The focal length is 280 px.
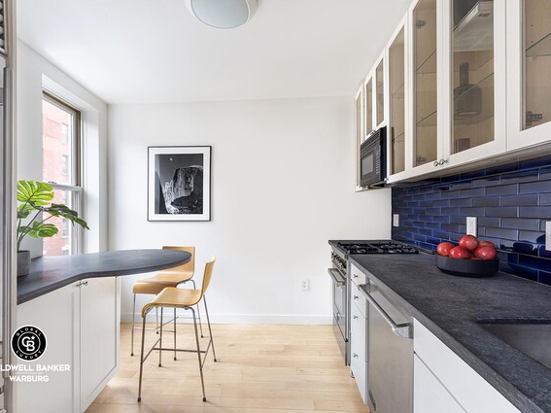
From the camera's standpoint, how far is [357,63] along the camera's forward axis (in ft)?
7.69

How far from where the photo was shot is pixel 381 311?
1252 mm

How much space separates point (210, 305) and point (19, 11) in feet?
9.33

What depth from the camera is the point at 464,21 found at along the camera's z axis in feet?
4.01

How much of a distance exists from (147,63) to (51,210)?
1.44 meters

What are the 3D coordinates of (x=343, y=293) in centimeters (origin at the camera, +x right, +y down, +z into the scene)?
(54, 70, 221)

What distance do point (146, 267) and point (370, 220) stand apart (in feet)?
7.57

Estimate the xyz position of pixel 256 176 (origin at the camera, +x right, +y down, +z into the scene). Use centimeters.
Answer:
(-22, -33, 306)

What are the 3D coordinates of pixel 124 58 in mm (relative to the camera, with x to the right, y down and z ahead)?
(-1223, -1197, 2195)

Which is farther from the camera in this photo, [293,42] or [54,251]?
[54,251]

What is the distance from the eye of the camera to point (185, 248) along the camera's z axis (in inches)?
106

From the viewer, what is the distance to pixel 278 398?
187cm

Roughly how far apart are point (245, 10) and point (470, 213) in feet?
5.90

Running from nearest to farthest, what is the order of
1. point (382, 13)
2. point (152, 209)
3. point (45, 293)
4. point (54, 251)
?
1. point (45, 293)
2. point (382, 13)
3. point (54, 251)
4. point (152, 209)

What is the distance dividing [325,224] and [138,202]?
6.98ft

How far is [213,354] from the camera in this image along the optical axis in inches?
94.0

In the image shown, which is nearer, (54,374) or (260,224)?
(54,374)

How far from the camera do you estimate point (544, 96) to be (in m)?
0.88

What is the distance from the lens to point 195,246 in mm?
3079

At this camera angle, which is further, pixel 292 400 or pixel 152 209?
pixel 152 209

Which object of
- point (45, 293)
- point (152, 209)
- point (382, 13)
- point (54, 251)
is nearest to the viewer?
point (45, 293)

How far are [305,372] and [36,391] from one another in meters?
1.69

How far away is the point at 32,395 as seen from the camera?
3.94ft
